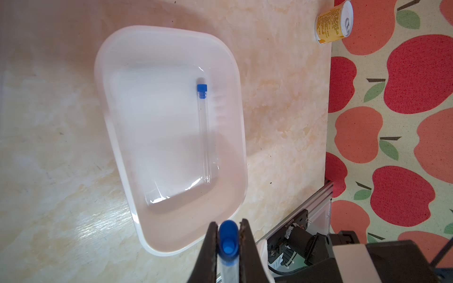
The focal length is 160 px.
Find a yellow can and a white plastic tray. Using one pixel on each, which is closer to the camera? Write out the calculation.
Yellow can: pixel (334, 22), depth ≈ 39.6 cm
White plastic tray: pixel (153, 62), depth ≈ 21.1 cm
Compare the depths: 21.1 < 39.6
Answer: white plastic tray
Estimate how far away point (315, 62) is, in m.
0.46
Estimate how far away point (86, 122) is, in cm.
18.4
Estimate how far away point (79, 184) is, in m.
0.19
